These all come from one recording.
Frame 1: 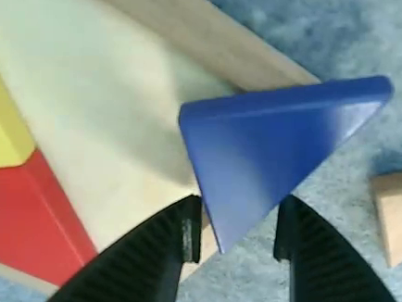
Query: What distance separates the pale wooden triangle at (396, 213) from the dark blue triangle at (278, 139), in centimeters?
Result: 4.8 cm
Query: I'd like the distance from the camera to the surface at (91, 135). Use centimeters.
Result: 11.8 cm
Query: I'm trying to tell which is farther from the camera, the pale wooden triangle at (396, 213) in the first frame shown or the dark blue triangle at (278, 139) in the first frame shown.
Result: The pale wooden triangle
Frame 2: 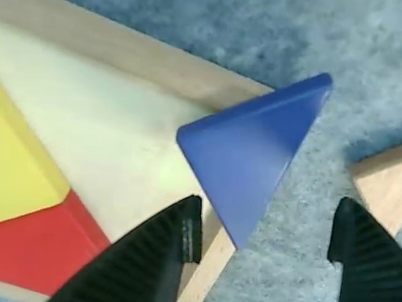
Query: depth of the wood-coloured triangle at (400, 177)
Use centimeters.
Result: 13.2 cm
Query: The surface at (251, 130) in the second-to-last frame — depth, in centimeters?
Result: 9.3 cm
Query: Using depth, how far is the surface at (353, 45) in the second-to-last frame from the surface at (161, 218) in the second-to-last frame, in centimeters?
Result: 6.5 cm
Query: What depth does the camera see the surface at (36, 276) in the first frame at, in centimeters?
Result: 15.1 cm
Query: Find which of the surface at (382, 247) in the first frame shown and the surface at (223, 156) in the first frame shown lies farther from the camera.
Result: The surface at (382, 247) in the first frame shown
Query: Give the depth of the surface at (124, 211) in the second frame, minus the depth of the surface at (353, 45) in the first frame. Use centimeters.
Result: 6.0 cm
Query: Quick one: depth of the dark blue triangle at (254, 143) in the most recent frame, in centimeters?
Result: 12.2 cm
